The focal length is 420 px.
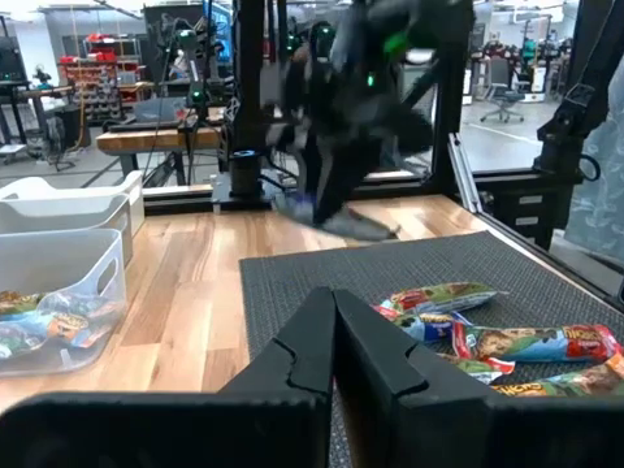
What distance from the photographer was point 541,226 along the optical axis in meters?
0.847

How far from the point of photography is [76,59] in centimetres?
383.8

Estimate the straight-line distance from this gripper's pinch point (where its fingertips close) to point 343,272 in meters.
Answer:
0.412

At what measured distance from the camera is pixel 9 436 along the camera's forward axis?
1.29 inches

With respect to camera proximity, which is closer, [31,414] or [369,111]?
[31,414]

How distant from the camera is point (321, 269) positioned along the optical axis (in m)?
0.530

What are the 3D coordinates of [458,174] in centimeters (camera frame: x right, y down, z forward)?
(25.7, -10.4, 74.8)

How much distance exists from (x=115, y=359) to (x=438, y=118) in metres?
0.637

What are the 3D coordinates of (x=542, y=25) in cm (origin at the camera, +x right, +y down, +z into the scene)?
(233.9, -211.8, 432.0)

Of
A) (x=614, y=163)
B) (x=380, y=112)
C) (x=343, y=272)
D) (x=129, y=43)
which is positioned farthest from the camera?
(x=129, y=43)

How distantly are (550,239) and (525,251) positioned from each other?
0.357m

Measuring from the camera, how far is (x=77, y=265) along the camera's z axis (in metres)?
0.456

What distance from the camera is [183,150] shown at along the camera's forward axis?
1816 millimetres

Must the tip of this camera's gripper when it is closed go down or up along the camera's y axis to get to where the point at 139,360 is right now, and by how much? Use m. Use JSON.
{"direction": "down", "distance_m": 0.094}

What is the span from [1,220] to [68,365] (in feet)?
1.042

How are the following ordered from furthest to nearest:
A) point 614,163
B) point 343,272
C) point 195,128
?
point 614,163, point 195,128, point 343,272

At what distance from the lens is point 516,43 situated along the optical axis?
4.395 meters

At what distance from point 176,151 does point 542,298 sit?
1687 mm

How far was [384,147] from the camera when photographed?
1.144 feet

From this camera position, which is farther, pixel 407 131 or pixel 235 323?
pixel 235 323

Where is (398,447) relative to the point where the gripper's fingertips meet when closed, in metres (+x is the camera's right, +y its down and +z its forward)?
(0.005, 0.010, -0.050)

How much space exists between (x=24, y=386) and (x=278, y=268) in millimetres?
292

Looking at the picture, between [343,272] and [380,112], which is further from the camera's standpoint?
[343,272]

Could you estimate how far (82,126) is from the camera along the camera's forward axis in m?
3.915

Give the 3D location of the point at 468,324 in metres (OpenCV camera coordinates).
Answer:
(0.134, 0.077, 0.362)

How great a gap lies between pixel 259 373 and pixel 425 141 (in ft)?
1.008

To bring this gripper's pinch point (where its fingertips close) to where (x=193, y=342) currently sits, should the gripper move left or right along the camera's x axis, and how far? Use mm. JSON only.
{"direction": "left", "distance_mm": 120}
